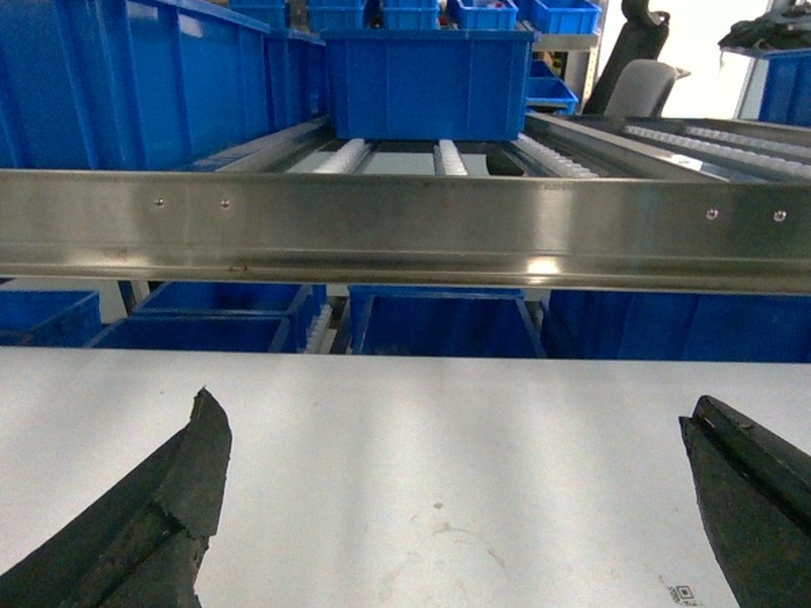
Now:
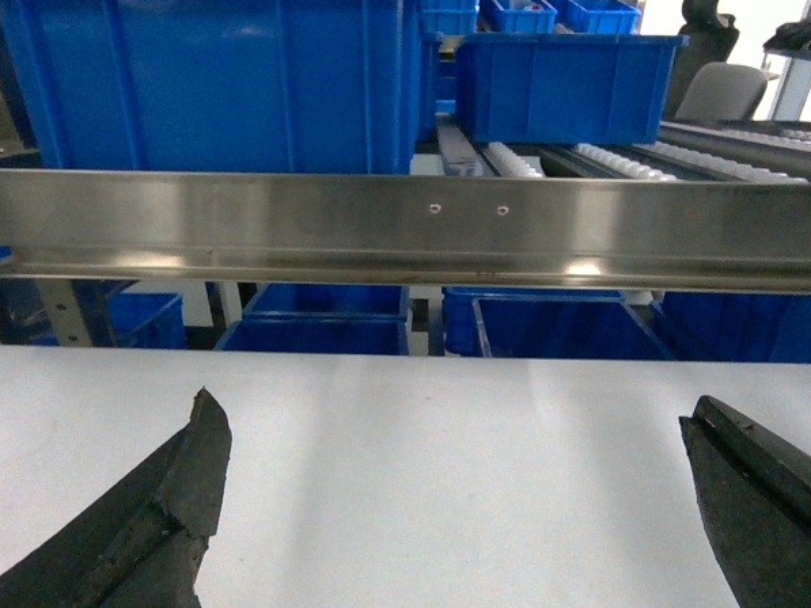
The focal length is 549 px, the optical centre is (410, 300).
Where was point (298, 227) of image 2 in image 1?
[30, 221]
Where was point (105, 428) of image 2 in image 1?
out of view
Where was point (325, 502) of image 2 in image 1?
[6, 491]
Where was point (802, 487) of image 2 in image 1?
on the gripper
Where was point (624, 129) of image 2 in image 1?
[486, 125]
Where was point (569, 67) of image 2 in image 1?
[424, 63]
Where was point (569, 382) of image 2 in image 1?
[321, 375]
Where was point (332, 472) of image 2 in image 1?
[32, 462]
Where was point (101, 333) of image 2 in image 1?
out of view
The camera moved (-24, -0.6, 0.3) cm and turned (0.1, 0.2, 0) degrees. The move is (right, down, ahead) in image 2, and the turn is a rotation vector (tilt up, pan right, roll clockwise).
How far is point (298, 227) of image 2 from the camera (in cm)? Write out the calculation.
Match in image 1: (30, 221)
Lens distortion: small
Corrected for the turn = (30, 221) rotated by (-0.1, -0.2, 0) degrees = (27, 222)
Disparity in x = 27 - 298 = -271 px
Pixels from centre = 27 - 410 = -383 px
Depth = (focal length * move right - pixels from centre * move ahead) / disparity = (549 * (-24) - (-383) * 0.3) / (-271) = (-13176 - (-114.9)) / (-271) = -13061.1 / (-271) = 48.2 cm
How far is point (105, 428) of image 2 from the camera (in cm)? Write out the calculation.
Match in image 1: out of view, so can't triangulate
Depth by eye ≈ 46.8 cm
